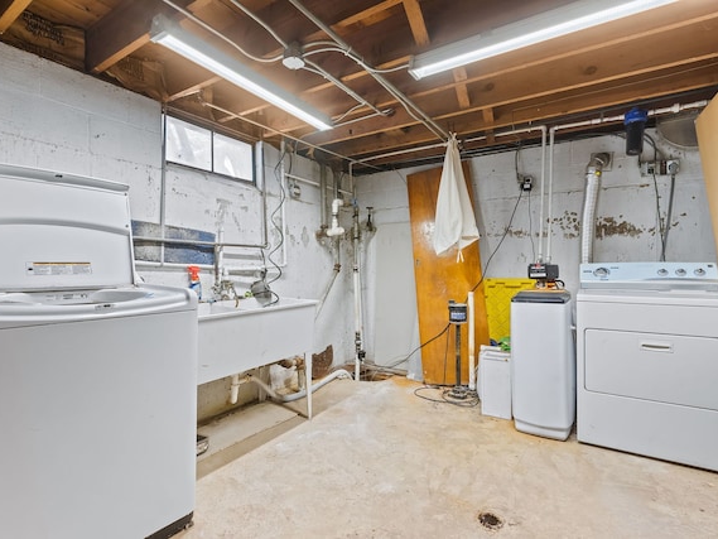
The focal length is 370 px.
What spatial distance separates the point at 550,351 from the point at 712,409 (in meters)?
0.84

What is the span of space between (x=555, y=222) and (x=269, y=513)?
10.8 feet

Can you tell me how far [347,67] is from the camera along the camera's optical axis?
234 centimetres

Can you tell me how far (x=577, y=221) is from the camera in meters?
3.43

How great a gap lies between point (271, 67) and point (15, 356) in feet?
7.02

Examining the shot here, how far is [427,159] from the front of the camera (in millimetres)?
4097

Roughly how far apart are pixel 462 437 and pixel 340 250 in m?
2.42

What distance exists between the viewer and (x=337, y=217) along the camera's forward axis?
4.02 metres

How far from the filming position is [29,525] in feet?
3.79

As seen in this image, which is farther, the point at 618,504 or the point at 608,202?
the point at 608,202

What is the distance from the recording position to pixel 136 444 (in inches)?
55.4

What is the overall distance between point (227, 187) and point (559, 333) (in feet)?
8.95

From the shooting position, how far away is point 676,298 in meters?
2.26

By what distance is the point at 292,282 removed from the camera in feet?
11.9

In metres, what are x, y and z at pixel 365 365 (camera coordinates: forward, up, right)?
(4.35, -1.13, 0.07)

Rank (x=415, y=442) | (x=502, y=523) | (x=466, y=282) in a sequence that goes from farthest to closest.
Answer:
(x=466, y=282), (x=415, y=442), (x=502, y=523)

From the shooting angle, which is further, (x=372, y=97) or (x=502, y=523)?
(x=372, y=97)

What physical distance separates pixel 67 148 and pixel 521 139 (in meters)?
3.62

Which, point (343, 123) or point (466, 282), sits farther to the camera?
point (466, 282)

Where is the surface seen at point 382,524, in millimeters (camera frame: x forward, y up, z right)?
(1678, -1154, 106)

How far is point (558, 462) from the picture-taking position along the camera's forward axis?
2.26 metres

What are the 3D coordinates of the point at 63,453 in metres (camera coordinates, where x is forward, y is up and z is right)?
(1.22, -0.63, -1.00)

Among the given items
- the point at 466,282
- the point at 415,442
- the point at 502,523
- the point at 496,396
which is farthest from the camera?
the point at 466,282
